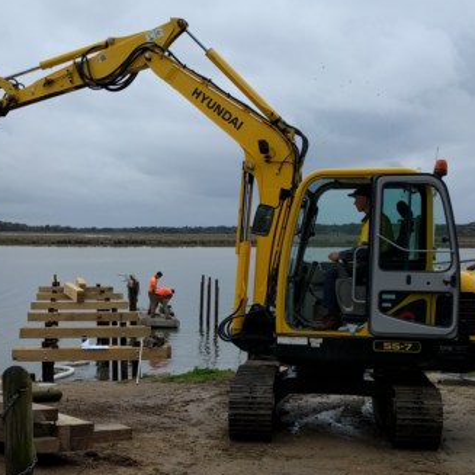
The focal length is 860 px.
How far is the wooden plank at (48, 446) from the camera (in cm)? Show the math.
Endpoints: (34, 445), (59, 445)
Physical span ≈ 22.1 cm
Apparent span = 59 − 34 = 25 px
Depth = focal length × physical span ÷ apparent span = 860 × 22.1 ÷ 25 = 760.2 cm
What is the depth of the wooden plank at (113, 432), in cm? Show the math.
Endpoints: (93, 434), (132, 432)
Physical span ≈ 37.5 cm
Apparent span = √((132 − 93)² + (434 − 432)²) = 39 px
Depth = focal length × physical span ÷ apparent span = 860 × 37.5 ÷ 39 = 826.9 cm
